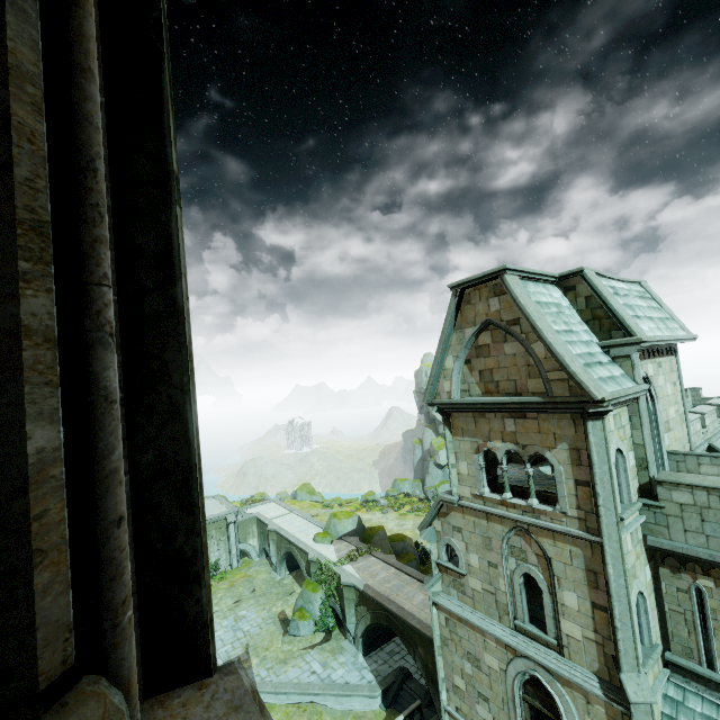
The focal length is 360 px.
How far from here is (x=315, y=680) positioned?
23.7 meters

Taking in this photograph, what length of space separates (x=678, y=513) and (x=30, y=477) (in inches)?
598

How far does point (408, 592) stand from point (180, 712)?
91.0 ft

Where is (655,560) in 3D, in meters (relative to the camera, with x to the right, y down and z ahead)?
(9.81, 6.67, 11.96)

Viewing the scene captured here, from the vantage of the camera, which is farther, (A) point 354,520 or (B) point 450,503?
(A) point 354,520

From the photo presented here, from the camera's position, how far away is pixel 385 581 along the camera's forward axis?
2577 centimetres

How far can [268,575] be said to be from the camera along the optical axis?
123ft

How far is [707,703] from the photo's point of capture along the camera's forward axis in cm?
1057

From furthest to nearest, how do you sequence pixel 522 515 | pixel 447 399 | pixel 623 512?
pixel 447 399, pixel 522 515, pixel 623 512

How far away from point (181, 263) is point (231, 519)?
44529mm

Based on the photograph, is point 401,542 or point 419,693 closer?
point 419,693

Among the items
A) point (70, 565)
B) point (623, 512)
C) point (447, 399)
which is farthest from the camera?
point (447, 399)

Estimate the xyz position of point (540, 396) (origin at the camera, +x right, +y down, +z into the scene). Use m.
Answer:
(5.74, 1.16, 11.45)

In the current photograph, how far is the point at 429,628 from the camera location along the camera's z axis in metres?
20.2

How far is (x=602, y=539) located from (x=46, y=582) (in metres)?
13.2

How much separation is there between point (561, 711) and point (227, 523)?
3570 centimetres

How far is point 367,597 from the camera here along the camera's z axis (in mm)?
24484

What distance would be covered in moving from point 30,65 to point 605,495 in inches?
521

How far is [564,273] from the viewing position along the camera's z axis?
44.4 feet

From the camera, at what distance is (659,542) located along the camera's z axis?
11305mm

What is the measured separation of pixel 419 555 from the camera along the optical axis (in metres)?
38.2

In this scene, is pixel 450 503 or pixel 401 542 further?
pixel 401 542

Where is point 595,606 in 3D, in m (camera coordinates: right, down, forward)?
(7.09, 7.43, 10.83)
